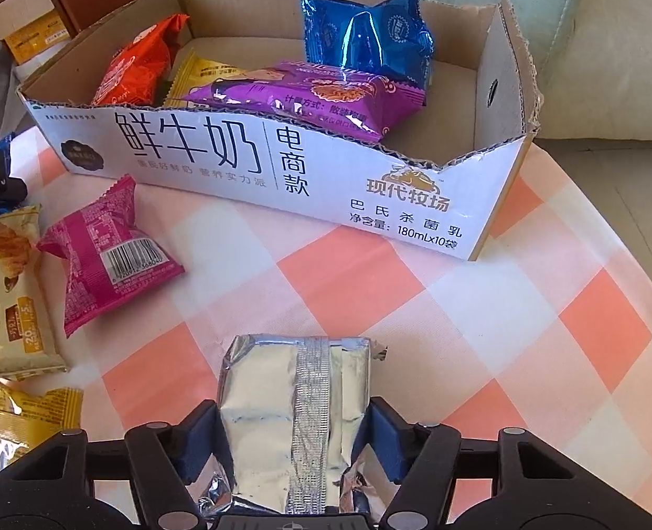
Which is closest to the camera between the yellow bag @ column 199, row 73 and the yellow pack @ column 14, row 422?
The yellow pack
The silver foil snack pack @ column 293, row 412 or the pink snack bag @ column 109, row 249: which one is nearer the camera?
The silver foil snack pack
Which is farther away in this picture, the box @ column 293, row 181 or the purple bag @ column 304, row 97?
The box
